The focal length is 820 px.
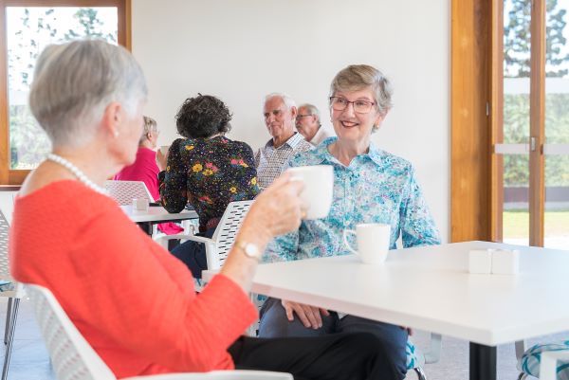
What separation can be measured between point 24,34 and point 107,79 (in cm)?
591

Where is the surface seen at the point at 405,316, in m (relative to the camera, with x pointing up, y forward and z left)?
(-0.22, 1.42, -0.21)

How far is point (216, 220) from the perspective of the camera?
4.07m

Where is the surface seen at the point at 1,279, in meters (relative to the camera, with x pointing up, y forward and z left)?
(-0.38, 3.46, 1.20)

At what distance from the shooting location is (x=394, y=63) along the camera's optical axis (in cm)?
641

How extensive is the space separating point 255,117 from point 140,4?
1334 mm

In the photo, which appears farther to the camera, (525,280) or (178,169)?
(178,169)

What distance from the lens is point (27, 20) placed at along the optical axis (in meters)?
6.86

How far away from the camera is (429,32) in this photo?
6.35m

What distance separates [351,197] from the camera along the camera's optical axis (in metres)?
2.45

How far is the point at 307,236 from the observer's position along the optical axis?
7.99 ft

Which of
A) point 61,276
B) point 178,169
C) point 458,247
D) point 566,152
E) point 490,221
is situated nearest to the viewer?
point 61,276

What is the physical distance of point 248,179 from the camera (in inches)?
160

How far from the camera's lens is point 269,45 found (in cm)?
662

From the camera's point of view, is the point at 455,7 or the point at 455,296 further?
the point at 455,7

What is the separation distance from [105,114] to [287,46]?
5315mm

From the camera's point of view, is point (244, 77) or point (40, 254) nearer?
point (40, 254)

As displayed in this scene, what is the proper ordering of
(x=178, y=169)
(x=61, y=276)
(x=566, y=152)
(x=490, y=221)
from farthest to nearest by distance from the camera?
(x=490, y=221), (x=566, y=152), (x=178, y=169), (x=61, y=276)

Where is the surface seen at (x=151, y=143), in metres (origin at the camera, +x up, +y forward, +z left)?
(0.34, 5.98, 0.98)

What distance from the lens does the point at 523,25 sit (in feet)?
17.9

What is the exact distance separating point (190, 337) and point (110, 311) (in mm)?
132

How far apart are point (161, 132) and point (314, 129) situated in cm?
133

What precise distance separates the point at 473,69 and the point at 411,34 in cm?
57
